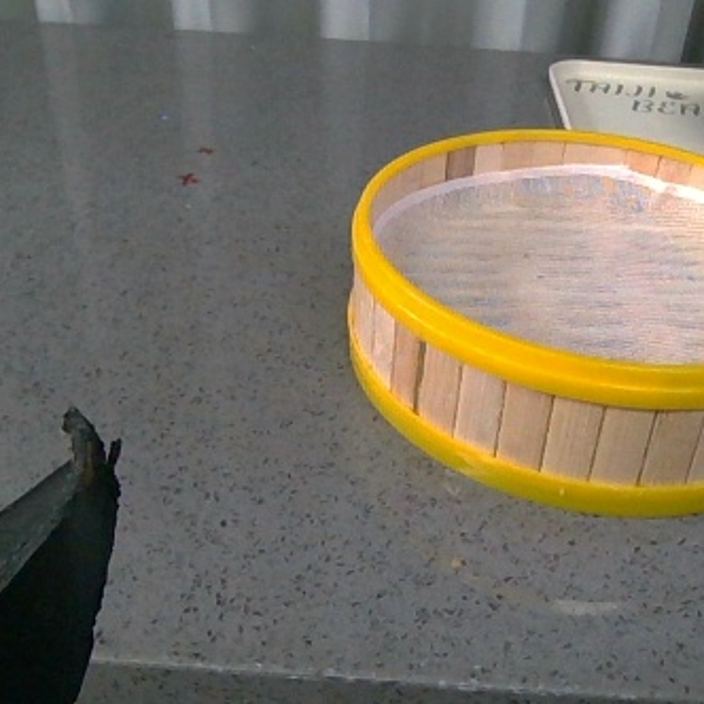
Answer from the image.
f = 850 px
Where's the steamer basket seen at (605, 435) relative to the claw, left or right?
right
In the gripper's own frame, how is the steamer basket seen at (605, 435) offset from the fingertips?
right by 68mm, down by 119mm, forward by 155mm
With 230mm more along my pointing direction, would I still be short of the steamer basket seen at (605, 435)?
no
